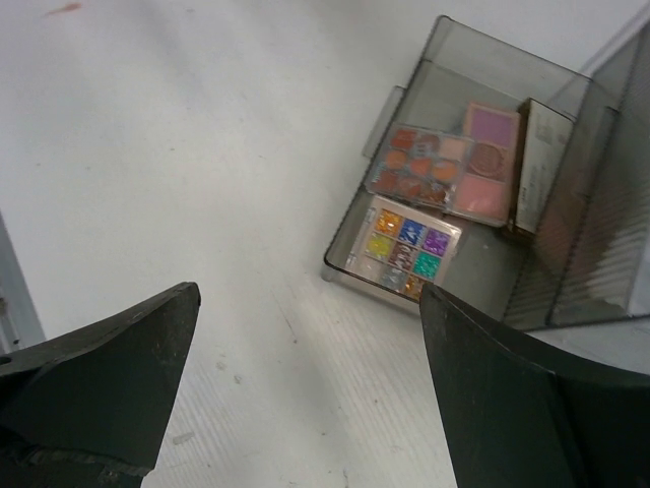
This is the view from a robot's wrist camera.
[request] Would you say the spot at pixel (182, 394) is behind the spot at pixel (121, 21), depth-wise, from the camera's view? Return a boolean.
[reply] false
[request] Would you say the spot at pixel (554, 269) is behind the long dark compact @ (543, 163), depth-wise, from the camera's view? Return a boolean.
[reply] false
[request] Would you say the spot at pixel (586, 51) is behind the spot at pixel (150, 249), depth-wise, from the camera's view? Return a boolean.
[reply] true
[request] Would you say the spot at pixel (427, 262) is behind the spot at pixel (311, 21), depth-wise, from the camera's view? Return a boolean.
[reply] false
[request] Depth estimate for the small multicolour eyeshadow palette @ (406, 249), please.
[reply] 0.298 metres
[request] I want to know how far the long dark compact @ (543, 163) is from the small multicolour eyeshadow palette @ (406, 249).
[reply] 0.138 metres
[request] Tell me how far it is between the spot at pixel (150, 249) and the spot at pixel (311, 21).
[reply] 0.258 metres
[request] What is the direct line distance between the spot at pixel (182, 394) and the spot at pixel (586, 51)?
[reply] 0.492 metres
